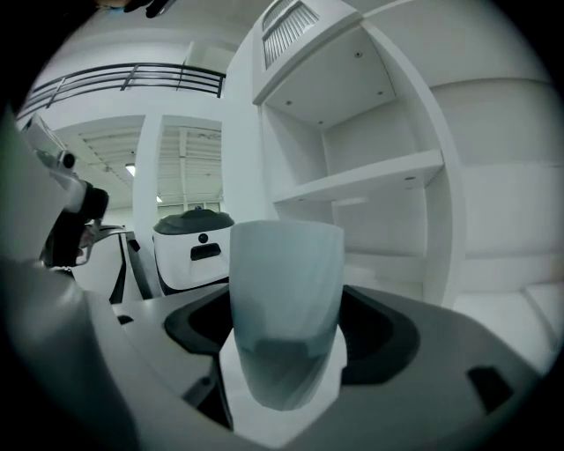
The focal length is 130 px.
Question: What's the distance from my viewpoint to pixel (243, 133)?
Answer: 85.7 cm

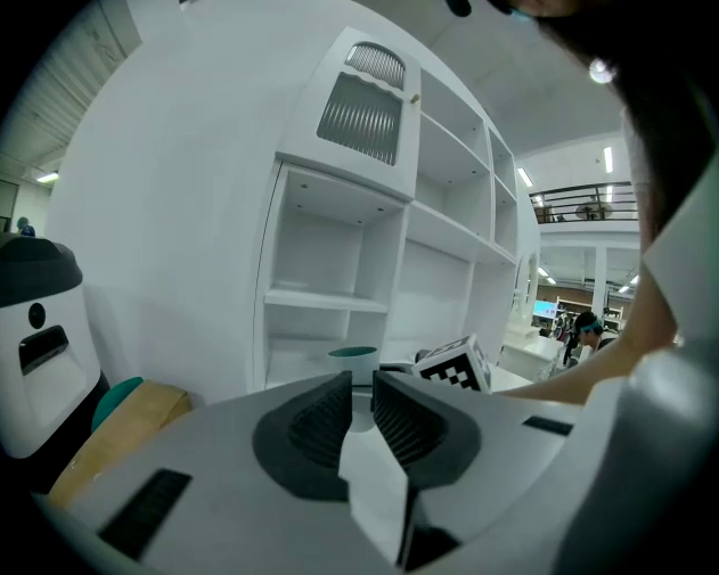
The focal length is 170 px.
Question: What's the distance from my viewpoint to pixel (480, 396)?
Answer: 6.1 cm

